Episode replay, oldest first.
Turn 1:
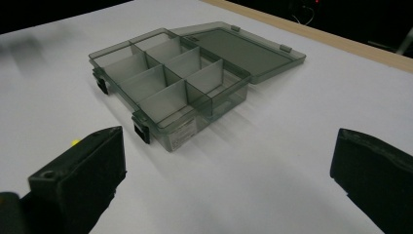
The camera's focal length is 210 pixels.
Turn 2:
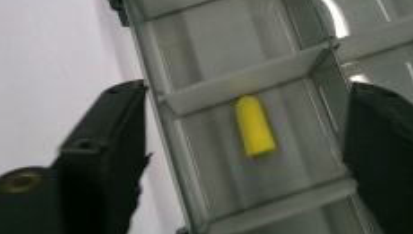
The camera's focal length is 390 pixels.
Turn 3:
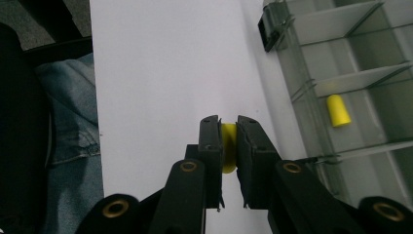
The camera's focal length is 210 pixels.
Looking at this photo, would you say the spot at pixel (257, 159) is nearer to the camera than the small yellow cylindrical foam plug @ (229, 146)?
yes
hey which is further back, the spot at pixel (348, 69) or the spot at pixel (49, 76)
spot at pixel (49, 76)
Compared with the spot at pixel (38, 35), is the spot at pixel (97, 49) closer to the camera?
yes
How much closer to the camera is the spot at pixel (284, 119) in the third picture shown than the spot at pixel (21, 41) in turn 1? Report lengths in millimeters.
283
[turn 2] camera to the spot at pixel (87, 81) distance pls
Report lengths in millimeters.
181
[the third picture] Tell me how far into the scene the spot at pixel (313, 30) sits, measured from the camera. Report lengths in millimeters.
164
